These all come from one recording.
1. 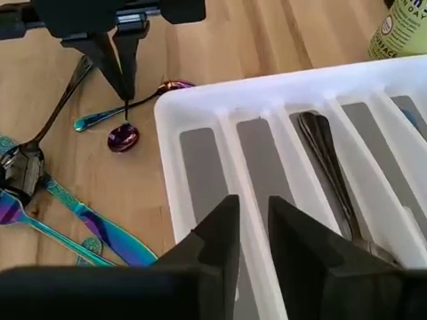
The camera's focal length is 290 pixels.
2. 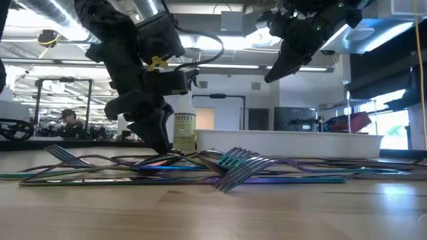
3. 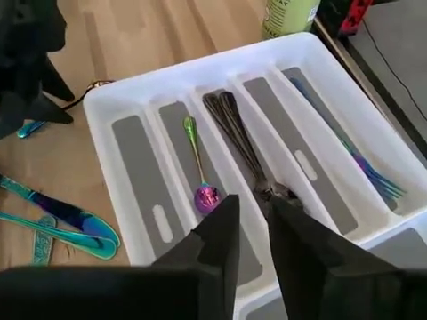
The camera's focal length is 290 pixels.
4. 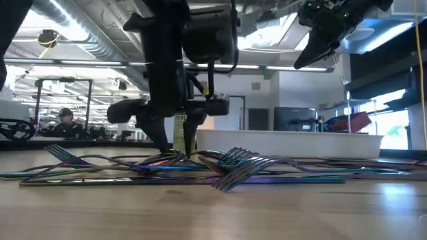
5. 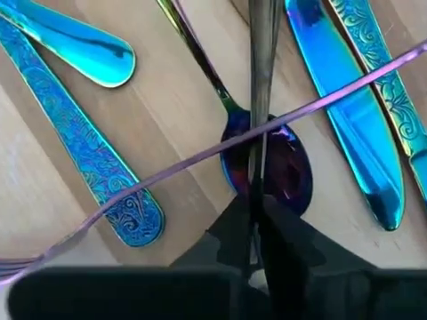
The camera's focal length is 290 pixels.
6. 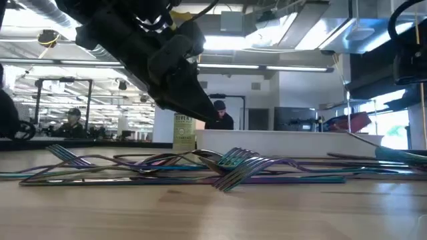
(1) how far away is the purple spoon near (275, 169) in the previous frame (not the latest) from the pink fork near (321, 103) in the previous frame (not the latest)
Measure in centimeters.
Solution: About 3.1 cm.
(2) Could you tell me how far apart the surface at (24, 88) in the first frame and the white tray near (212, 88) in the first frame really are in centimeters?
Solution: About 21.5 cm.
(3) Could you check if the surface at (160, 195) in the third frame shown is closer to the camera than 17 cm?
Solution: No.
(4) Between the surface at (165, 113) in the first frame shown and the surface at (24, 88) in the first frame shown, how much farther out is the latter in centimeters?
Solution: About 6.1 cm.
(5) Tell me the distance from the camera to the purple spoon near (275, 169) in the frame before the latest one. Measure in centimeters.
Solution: About 10.4 cm.
